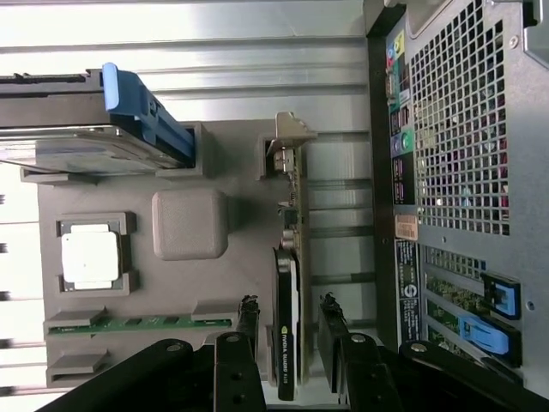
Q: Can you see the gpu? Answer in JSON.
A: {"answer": true}
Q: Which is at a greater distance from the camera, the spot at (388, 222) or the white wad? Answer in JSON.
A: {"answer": null}
